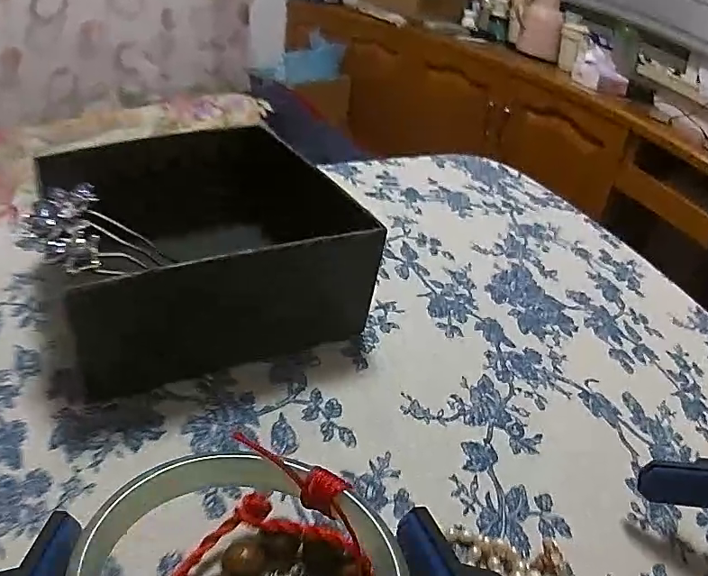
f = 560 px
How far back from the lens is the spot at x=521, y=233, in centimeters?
38.2 cm
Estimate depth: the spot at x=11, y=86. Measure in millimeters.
1622 mm
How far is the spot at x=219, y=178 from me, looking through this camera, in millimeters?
302 mm
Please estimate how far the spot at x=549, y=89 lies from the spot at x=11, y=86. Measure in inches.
68.3 in
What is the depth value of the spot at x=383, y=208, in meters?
0.371 m
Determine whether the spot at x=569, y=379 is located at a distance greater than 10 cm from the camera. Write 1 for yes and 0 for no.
1
